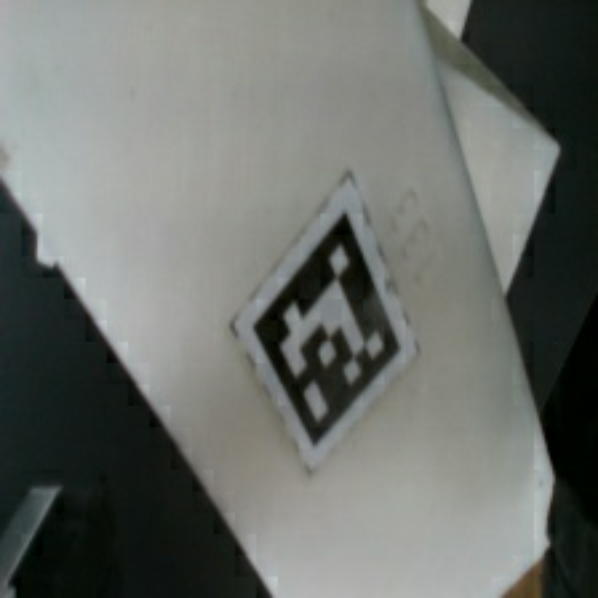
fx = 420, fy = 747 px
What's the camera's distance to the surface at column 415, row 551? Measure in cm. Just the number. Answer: 9.4
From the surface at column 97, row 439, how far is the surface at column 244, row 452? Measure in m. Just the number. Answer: 0.242
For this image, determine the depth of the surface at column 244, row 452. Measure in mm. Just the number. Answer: 83
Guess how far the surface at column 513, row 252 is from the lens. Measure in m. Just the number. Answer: 0.114
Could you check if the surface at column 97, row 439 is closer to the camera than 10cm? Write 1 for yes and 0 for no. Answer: 0
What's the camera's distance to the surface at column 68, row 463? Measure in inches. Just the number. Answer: 11.3
